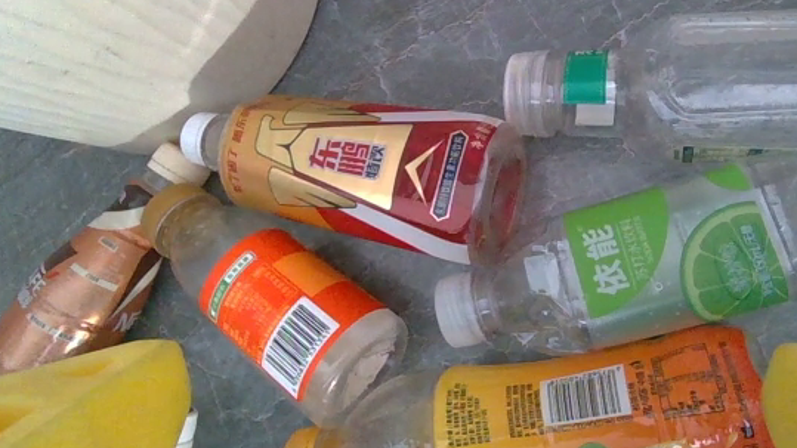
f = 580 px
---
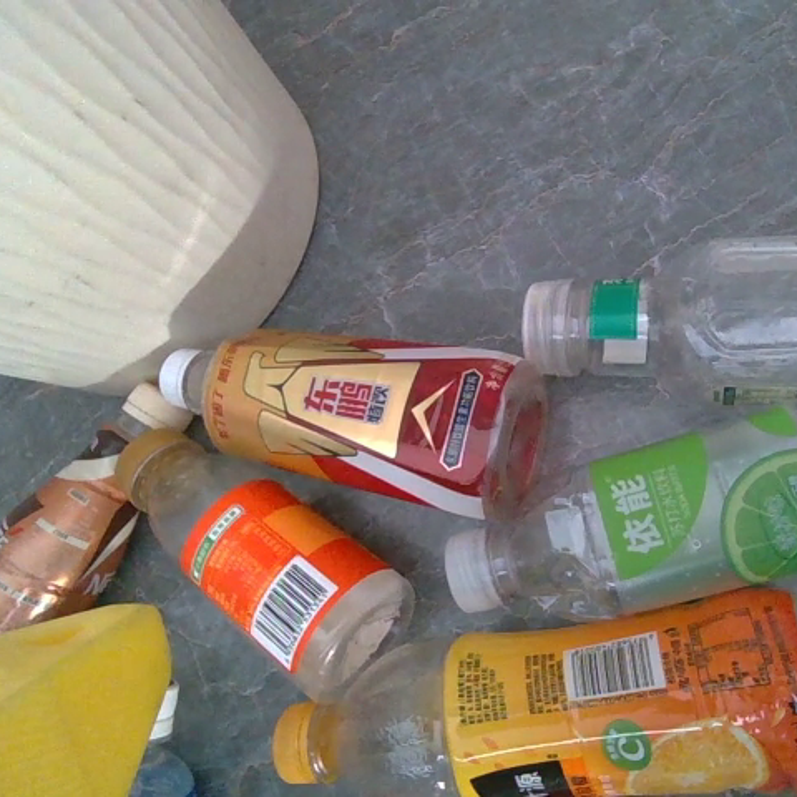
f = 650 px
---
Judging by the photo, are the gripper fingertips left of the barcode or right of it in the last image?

left

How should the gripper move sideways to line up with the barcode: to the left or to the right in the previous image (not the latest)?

right

